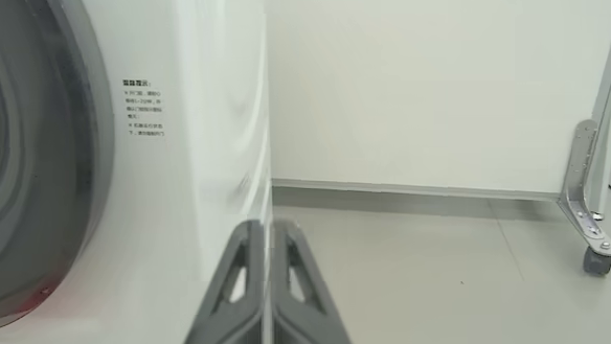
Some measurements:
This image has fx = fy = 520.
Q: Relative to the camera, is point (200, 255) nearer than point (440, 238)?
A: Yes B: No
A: A
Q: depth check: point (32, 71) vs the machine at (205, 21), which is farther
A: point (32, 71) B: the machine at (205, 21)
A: B
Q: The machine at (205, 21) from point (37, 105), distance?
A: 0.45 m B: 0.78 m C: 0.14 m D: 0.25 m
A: C
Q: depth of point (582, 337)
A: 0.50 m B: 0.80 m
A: B
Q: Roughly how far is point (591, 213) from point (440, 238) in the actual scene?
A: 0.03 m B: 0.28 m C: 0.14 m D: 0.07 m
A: B
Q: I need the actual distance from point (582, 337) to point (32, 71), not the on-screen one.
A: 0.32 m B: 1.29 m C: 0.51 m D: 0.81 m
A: D
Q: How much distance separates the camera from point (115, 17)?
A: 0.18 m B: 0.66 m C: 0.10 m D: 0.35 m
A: D
